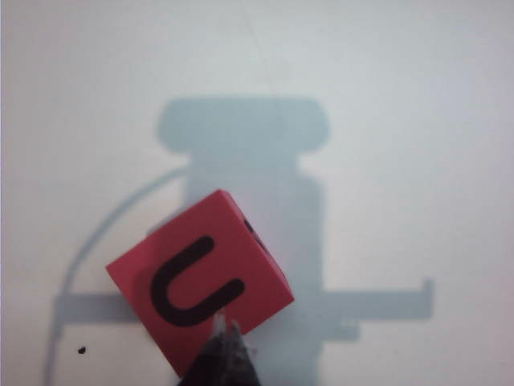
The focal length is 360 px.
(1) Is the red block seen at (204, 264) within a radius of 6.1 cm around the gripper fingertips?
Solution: yes
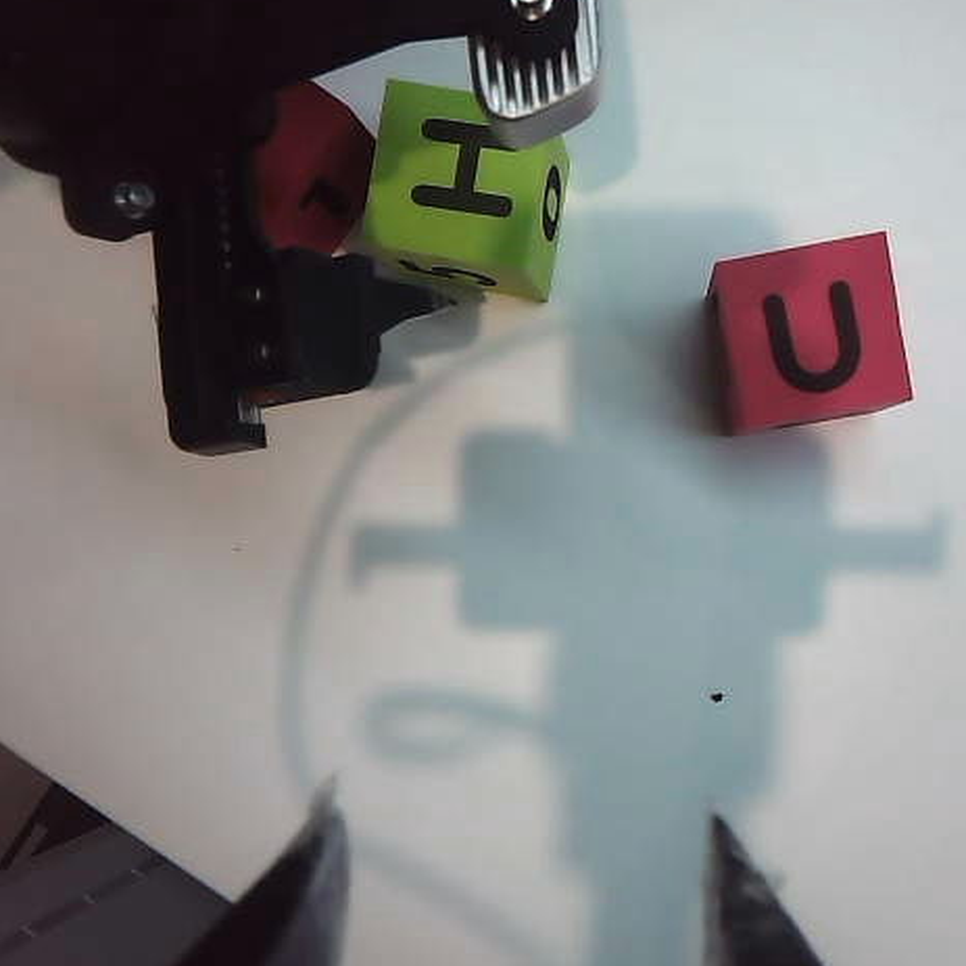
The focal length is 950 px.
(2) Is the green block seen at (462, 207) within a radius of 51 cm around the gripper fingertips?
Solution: yes
